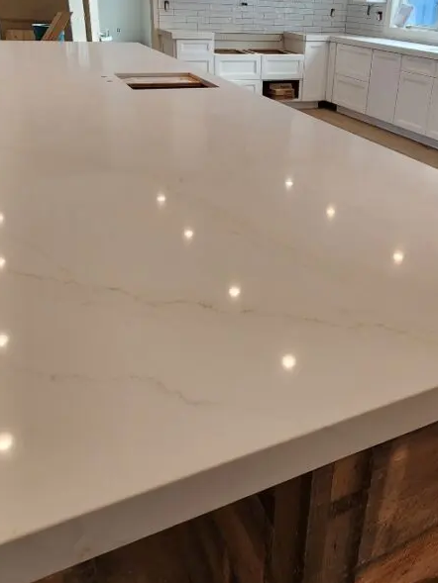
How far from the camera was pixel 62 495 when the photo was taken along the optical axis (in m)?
0.40

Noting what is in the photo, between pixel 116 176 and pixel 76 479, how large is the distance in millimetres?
697

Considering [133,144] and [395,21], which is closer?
[133,144]

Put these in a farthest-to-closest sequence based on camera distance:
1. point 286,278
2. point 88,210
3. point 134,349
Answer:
1. point 88,210
2. point 286,278
3. point 134,349

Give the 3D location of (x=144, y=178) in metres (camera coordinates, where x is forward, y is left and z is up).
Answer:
(1.00, 0.14, 0.22)

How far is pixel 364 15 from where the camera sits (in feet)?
19.8

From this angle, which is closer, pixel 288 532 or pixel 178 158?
pixel 288 532

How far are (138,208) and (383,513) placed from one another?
577 millimetres

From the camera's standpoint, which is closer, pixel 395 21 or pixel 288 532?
pixel 288 532

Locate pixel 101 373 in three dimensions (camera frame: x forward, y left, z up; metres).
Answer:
(0.52, 0.11, -0.07)

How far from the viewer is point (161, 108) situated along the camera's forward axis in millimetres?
1544

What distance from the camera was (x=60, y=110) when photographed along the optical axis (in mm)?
1494

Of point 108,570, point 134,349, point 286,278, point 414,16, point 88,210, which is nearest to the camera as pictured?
point 134,349

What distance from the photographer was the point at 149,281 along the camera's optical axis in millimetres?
661

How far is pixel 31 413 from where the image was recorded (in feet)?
1.56

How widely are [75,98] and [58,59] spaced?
0.92m

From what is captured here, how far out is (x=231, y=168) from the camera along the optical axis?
3.50 ft

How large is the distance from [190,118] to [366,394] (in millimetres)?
1143

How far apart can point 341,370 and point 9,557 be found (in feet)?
1.00

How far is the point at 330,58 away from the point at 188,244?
6.01 meters

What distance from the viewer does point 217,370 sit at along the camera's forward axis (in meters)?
0.52

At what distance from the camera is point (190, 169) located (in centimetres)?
106

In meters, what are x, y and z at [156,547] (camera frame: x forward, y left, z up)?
(1.47, 0.15, -0.65)
